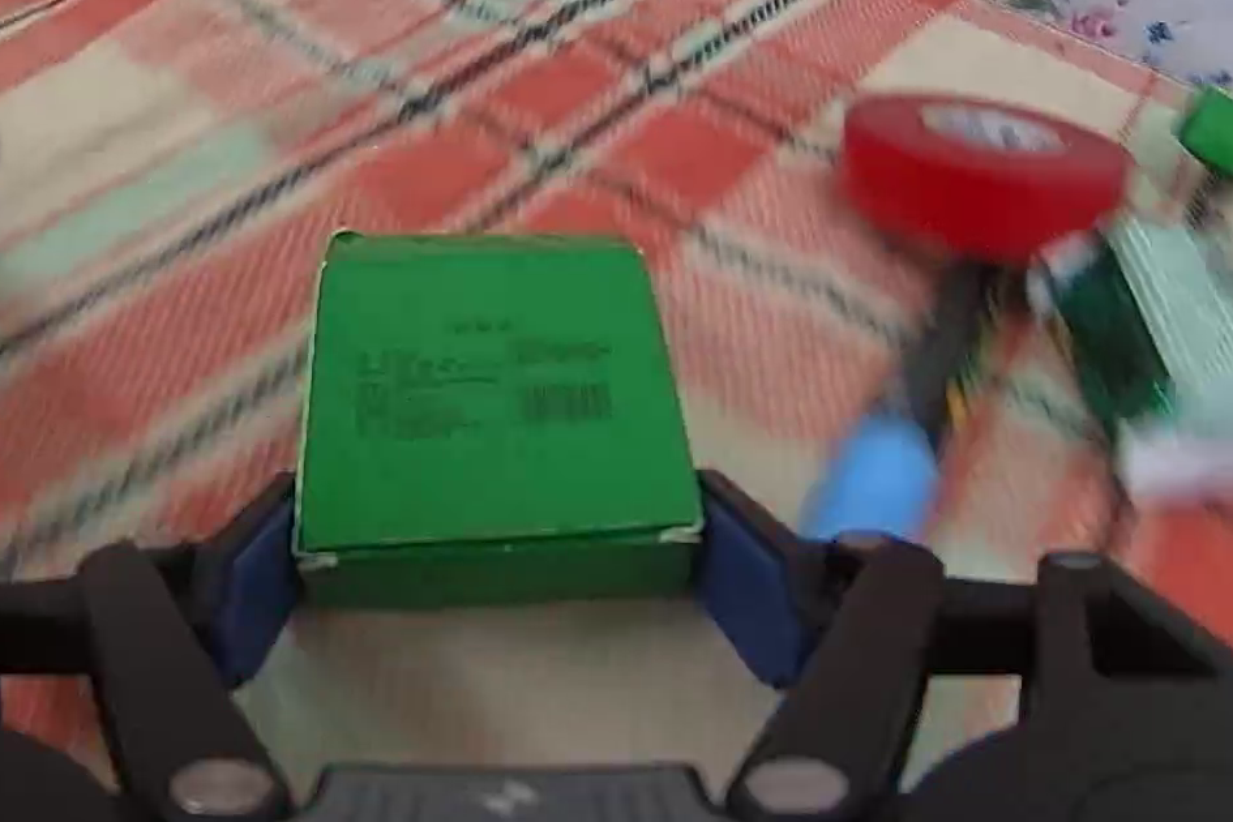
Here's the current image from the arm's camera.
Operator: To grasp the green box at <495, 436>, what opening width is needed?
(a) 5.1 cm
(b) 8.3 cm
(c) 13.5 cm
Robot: (a)
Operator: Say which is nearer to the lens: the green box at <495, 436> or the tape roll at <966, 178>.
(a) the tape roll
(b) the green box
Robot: (b)
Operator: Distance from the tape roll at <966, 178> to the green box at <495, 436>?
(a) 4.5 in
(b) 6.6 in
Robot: (a)
